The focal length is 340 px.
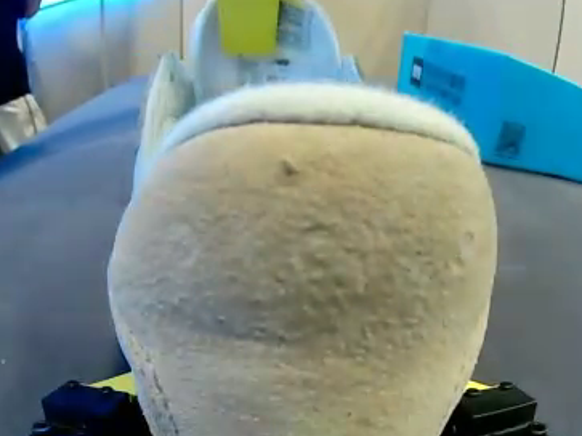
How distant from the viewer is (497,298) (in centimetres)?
17.6

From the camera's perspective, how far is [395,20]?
1492 millimetres

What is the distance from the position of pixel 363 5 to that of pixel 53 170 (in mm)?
1610

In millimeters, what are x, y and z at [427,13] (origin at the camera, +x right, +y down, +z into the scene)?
(747, -1152, 1520)

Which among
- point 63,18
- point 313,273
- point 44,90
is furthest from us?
point 44,90

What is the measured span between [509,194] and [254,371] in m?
0.350

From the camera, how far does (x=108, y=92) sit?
2.107 feet

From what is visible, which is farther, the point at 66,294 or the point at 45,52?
the point at 45,52

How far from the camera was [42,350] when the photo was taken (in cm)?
12.6

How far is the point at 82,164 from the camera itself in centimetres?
31.0

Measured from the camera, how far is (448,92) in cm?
44.0

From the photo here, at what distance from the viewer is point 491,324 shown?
159 millimetres

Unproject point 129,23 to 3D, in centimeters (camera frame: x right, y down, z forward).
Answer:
(-92.4, -114.6, 155.5)

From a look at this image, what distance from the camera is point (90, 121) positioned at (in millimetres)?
451

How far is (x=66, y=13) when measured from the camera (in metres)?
1.342

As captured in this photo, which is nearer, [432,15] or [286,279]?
[286,279]

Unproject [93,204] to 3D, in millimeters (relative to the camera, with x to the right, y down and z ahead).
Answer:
(-161, -14, 243)

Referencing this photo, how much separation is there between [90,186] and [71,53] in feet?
6.213

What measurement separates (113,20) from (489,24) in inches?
82.58

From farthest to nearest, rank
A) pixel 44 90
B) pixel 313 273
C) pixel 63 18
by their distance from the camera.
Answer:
pixel 44 90
pixel 63 18
pixel 313 273

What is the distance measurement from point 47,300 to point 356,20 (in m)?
1.712

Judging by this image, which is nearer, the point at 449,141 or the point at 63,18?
the point at 449,141

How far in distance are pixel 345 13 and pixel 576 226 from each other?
1.521m
